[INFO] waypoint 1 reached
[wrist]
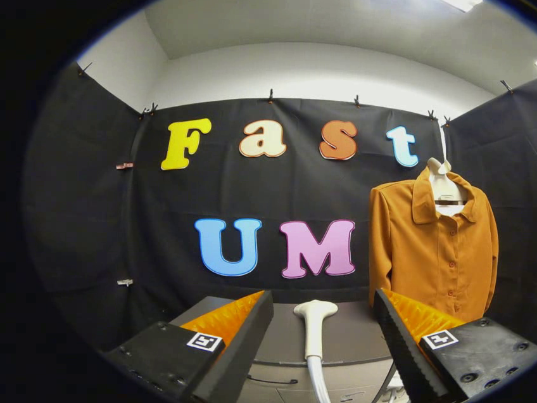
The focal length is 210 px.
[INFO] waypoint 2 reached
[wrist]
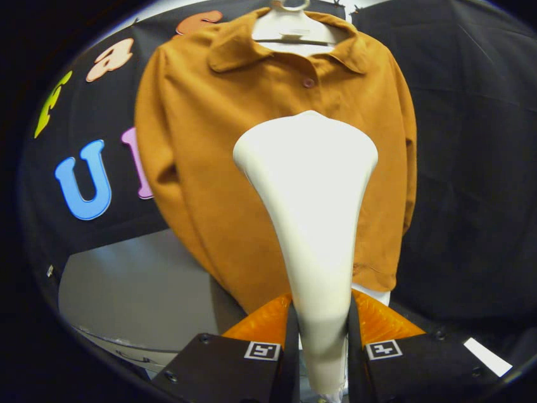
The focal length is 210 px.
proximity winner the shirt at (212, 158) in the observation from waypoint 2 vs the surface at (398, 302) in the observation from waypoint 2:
The shirt at (212, 158) in the observation from waypoint 2.
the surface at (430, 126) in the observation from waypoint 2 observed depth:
49.5 cm.
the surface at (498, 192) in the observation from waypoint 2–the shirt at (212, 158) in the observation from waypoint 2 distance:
73.5 cm.
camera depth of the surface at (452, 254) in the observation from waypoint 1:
33.8 cm.
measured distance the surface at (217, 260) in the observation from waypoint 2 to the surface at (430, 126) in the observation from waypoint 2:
74.8 cm.
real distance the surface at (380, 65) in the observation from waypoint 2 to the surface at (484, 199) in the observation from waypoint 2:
58.2 cm.
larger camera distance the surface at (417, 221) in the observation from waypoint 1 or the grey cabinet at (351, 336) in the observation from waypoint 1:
The surface at (417, 221) in the observation from waypoint 1.
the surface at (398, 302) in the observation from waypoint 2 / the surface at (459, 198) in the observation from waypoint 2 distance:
71.2 cm.
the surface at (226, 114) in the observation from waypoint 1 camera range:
105.7 cm.
